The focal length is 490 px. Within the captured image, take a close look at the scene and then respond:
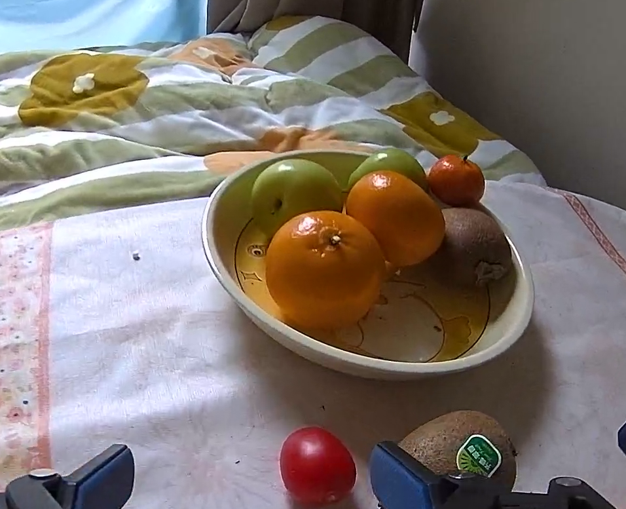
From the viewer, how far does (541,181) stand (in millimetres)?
759

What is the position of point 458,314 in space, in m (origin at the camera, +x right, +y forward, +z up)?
(0.088, 0.286, -0.034)

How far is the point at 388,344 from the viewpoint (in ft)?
0.848

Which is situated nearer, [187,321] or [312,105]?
[187,321]

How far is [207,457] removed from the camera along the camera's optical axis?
19.7 centimetres

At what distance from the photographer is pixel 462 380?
0.839 ft

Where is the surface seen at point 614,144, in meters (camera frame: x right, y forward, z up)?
(0.624, 0.854, 0.253)

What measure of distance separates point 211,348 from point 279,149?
58.8 centimetres

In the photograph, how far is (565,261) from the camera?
368mm

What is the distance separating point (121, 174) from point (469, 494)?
25.89 inches

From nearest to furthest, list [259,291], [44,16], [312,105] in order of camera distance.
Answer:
1. [259,291]
2. [312,105]
3. [44,16]

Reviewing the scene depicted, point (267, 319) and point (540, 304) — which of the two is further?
point (540, 304)

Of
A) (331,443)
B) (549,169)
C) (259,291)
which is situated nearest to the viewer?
(331,443)

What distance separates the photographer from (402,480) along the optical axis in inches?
4.37

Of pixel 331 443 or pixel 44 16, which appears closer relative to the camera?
pixel 331 443

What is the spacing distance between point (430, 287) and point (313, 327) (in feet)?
0.312

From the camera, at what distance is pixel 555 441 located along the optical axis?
0.764 ft

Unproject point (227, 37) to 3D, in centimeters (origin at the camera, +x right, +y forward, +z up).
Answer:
(-20.5, 118.8, 58.0)

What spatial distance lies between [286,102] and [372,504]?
2.538 feet

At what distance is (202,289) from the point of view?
0.276m

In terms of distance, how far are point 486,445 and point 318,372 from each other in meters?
0.095

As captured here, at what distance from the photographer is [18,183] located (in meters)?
0.646

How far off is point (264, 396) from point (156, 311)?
0.262 feet
